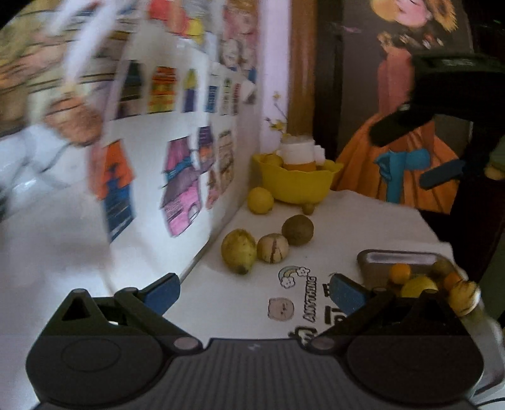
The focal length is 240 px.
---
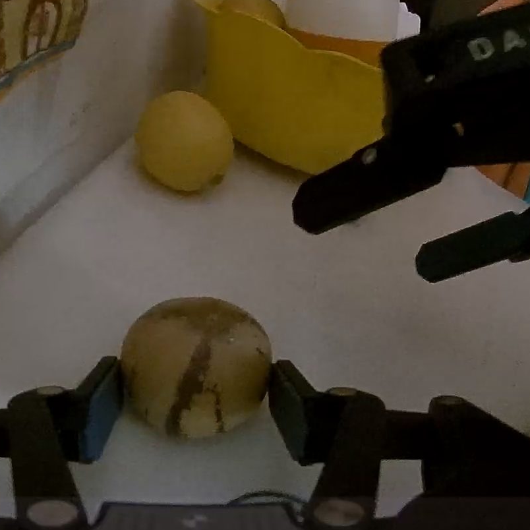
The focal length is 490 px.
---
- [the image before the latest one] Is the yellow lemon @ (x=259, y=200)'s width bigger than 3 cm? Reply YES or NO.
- YES
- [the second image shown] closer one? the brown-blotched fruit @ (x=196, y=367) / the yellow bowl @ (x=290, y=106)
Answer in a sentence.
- When the brown-blotched fruit @ (x=196, y=367) and the yellow bowl @ (x=290, y=106) are compared by distance to the camera, the closer is the brown-blotched fruit.
